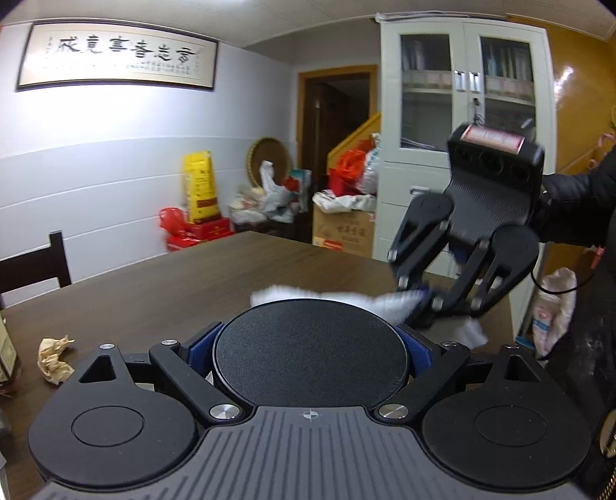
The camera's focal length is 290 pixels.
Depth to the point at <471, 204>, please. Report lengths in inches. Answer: Around 8.7 inches
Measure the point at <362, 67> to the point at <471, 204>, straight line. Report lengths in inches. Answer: Around 111.0 inches
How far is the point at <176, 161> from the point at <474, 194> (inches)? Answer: Around 86.9 inches
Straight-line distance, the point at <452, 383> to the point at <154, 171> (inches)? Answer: Around 87.6 inches
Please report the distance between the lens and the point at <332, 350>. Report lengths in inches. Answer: Around 4.0 inches
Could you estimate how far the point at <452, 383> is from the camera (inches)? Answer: Around 2.8 inches
